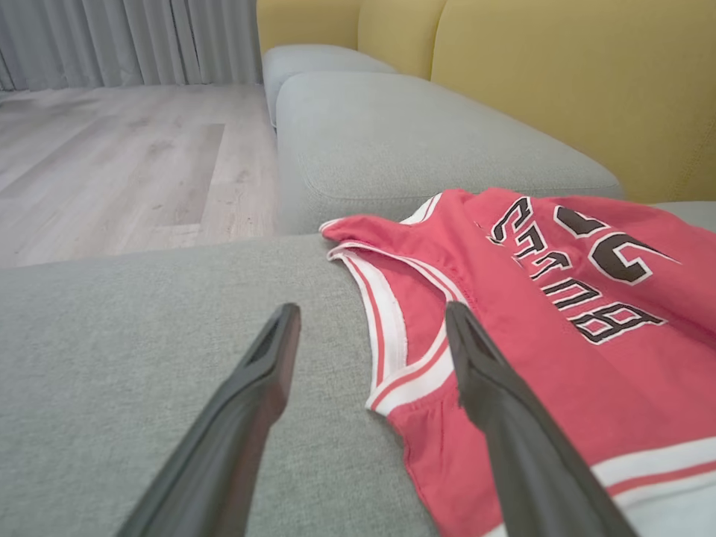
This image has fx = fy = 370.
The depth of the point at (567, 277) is 0.252 m.
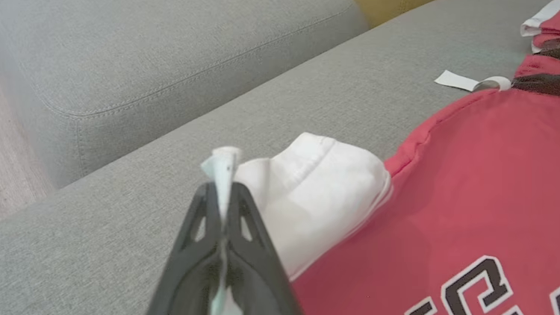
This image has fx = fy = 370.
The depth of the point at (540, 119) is 0.311 m.
